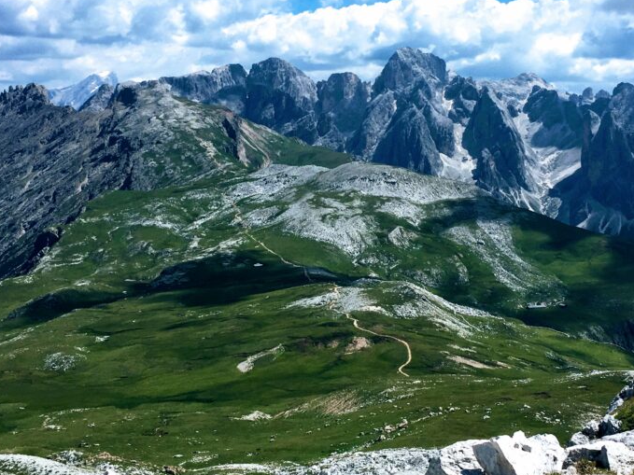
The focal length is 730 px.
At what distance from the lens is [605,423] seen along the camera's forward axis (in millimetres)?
42370

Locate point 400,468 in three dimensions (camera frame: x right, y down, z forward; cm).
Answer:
(822, 2208, 7231)

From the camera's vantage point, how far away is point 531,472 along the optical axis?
23926mm

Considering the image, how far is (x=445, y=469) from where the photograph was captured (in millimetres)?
30926

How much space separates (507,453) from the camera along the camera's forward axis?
23.4 m

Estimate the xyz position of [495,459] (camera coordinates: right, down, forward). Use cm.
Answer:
(579, 709, 2381)

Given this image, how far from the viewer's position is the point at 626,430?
39.4m

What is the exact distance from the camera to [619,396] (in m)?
51.7

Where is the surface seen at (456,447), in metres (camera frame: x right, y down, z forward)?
(6.32, 9.34, 33.28)

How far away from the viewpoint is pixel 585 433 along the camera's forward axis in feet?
150

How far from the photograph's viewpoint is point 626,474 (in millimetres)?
24773

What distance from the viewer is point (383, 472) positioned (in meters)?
71.2
